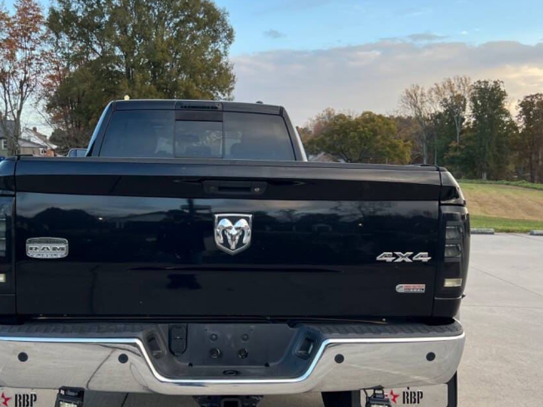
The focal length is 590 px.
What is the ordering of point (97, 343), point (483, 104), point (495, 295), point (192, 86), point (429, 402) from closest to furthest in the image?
point (97, 343) → point (429, 402) → point (495, 295) → point (192, 86) → point (483, 104)

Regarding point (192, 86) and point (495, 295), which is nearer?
point (495, 295)

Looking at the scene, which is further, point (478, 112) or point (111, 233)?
point (478, 112)

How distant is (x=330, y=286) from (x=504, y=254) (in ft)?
33.7

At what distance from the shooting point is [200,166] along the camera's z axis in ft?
8.57

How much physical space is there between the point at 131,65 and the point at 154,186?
37.3 m

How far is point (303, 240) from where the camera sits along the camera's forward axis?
270 centimetres

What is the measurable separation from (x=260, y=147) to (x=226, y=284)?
7.42 ft

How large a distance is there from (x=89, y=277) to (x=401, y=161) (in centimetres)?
5893

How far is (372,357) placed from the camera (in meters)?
2.64

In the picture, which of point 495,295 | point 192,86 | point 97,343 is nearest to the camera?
point 97,343

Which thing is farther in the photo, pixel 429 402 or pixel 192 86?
pixel 192 86

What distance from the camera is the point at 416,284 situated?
282 cm

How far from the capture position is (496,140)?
6957 centimetres

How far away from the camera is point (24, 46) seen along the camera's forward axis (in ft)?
131

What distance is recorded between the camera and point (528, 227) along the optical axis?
707 inches

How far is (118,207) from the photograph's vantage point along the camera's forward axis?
8.36 feet

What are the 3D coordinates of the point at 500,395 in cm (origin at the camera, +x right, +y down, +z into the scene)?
(170, 144, 459)

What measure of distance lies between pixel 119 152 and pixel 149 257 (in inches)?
84.5

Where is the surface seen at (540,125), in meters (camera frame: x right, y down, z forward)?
(31.88, -9.31, 74.59)

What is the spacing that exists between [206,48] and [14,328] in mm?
38528

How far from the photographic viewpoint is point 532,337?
6.22 meters

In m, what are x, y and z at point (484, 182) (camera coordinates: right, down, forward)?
(20.39, -2.02, 59.51)
